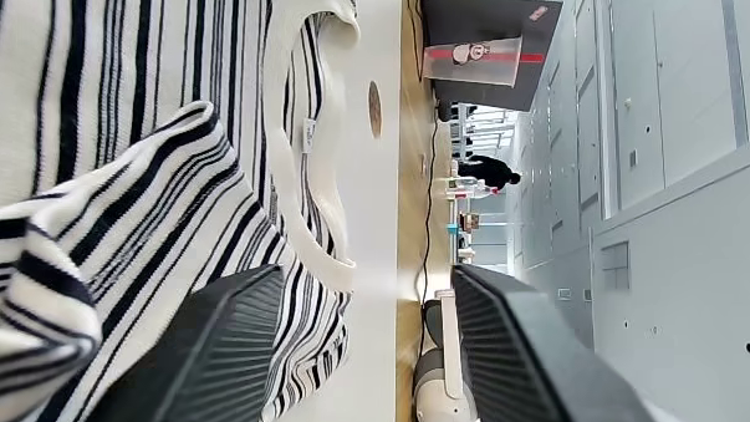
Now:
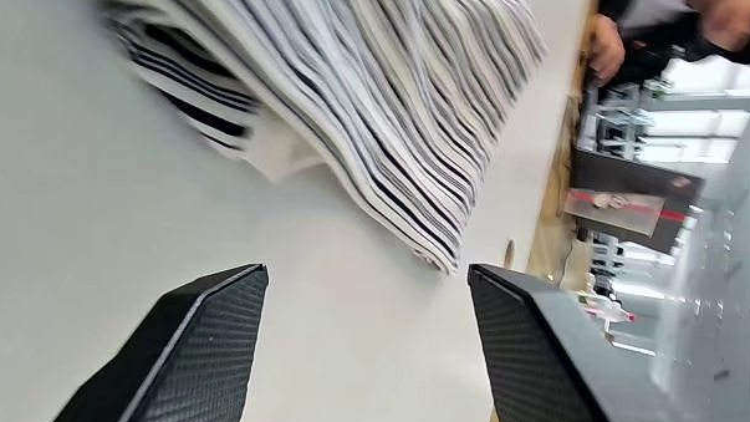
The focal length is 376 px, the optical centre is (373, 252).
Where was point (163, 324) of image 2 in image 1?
on the gripper
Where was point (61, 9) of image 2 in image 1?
out of view
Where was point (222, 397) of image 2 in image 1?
on the gripper
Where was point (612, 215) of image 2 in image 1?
[473, 71]
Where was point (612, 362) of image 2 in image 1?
on the gripper
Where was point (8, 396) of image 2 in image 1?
out of view
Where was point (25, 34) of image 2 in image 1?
out of view
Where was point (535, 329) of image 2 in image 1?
on the gripper
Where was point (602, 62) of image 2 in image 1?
out of view
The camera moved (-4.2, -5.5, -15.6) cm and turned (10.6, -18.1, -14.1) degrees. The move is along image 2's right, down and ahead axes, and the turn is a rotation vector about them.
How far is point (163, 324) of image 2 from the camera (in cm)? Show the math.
In image 1: it moves with the camera, so can't triangulate
Depth ≈ 6.5 cm
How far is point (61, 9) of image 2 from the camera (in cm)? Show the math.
In image 1: out of view, so can't triangulate
Depth ≈ 9.9 cm
